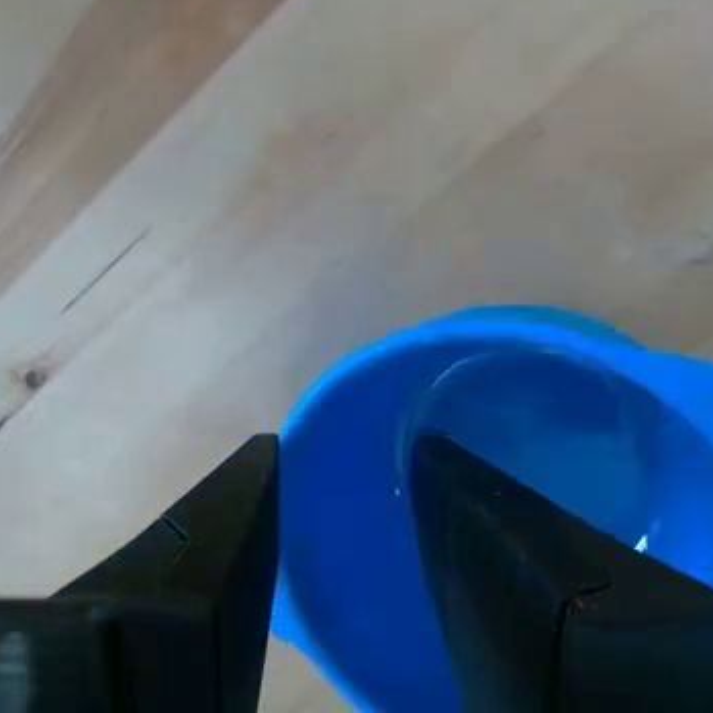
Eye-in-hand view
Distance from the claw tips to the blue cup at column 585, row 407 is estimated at 2.3 in.
